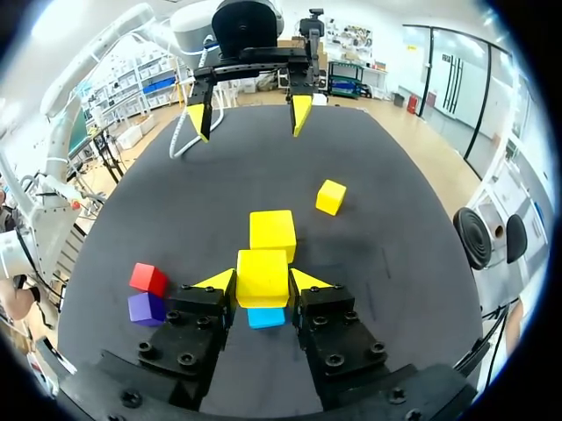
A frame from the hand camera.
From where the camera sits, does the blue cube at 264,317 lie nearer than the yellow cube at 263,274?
No.
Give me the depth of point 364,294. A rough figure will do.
Close to 16 cm.
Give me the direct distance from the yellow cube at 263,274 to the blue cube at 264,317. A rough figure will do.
About 7 cm, straight-line.
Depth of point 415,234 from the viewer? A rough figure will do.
Close to 20 cm.
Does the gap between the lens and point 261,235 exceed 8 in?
No.
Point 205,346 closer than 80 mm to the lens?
Yes.
